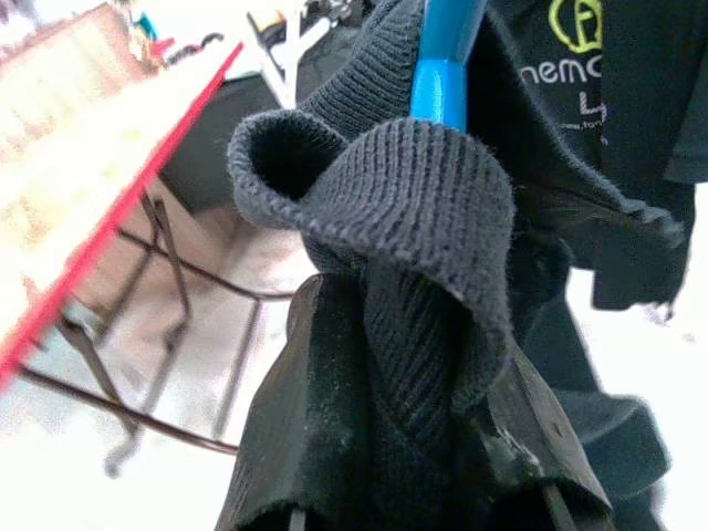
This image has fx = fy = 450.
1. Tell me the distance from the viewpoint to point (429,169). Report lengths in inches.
2.3 in
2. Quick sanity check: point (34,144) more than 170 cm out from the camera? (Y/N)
N
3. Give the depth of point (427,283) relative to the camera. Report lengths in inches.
2.4 in
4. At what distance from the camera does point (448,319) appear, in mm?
61 mm
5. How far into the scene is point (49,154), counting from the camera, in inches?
36.8 in
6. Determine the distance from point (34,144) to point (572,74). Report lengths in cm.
121.7 cm
